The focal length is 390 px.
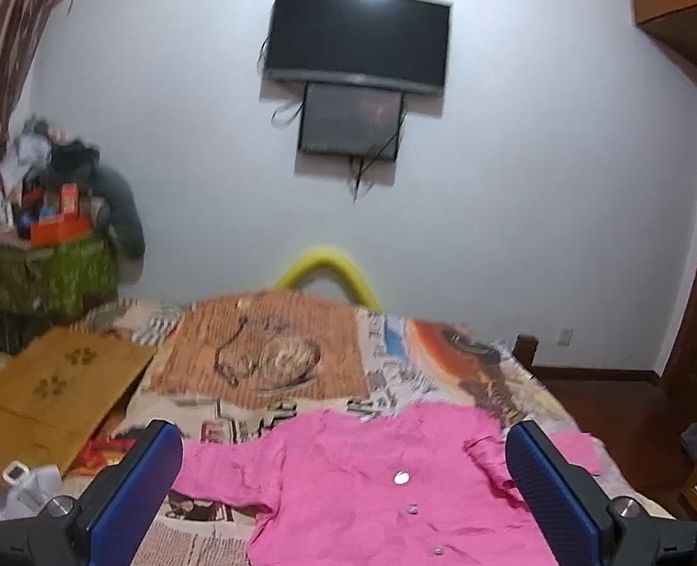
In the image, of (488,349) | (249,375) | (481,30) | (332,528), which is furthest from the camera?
(481,30)

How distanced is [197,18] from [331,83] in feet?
2.400

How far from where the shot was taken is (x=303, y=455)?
454mm

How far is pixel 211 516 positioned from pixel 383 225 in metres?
1.433

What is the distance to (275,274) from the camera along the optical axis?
1.708m

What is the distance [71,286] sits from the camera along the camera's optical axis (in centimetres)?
126.1

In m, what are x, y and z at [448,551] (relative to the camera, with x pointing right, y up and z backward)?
(0.103, -0.268, -0.316)

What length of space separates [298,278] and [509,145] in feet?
3.652

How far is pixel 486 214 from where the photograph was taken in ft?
5.385

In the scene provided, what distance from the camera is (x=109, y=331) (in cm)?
90.5

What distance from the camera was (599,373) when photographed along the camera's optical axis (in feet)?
6.201

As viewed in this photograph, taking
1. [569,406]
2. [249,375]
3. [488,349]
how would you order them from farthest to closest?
1. [569,406]
2. [488,349]
3. [249,375]

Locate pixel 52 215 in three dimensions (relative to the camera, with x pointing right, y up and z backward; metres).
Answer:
(-1.185, 0.301, -1.226)

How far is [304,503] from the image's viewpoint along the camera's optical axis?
0.373m

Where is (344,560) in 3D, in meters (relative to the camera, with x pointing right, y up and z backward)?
(-0.003, -0.254, -0.293)

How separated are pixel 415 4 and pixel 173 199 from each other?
134.8cm

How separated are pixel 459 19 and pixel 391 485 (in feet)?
5.806

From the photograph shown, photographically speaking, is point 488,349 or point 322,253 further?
point 322,253

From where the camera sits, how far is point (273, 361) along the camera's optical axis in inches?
30.69

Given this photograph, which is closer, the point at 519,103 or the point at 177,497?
the point at 177,497

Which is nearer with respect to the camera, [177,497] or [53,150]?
[177,497]

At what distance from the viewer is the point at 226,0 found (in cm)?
134.7

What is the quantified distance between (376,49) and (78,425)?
157.0 cm
